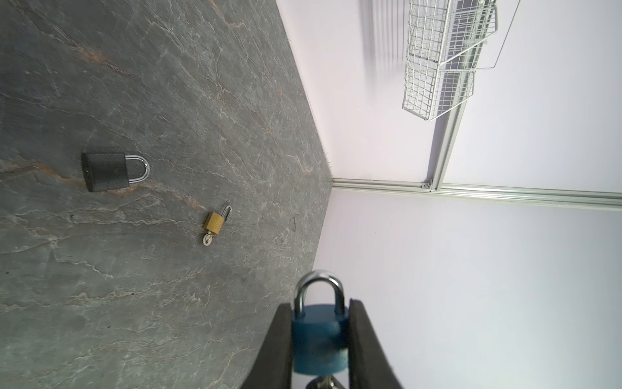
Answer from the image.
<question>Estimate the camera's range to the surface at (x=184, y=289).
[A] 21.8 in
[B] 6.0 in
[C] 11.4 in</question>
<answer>[C] 11.4 in</answer>
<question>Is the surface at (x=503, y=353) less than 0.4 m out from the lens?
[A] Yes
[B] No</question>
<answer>[B] No</answer>
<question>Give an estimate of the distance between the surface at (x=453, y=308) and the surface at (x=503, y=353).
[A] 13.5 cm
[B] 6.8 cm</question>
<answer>[A] 13.5 cm</answer>
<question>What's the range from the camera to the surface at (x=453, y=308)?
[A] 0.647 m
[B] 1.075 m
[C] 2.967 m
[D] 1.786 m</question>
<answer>[A] 0.647 m</answer>
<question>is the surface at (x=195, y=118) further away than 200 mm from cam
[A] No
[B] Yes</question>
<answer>[B] Yes</answer>
